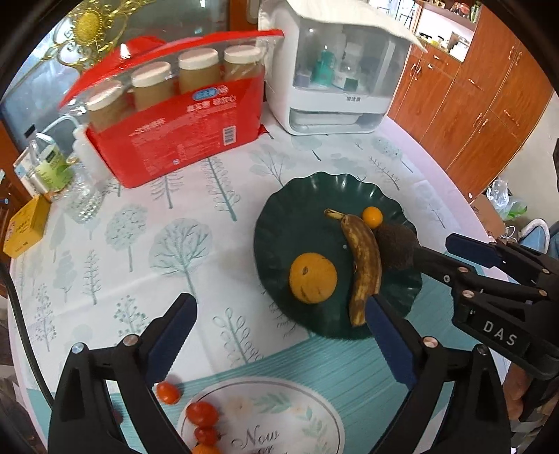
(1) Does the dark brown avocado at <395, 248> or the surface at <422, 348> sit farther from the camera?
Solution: The dark brown avocado at <395, 248>
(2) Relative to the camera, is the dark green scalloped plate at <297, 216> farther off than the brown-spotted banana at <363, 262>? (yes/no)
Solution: Yes
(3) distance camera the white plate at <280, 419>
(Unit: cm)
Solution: 18.0 centimetres
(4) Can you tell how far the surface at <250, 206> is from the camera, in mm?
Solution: 310 millimetres
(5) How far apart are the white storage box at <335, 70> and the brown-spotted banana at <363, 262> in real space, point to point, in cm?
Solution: 33.3 centimetres
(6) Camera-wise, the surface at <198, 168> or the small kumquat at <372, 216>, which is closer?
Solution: The small kumquat at <372, 216>
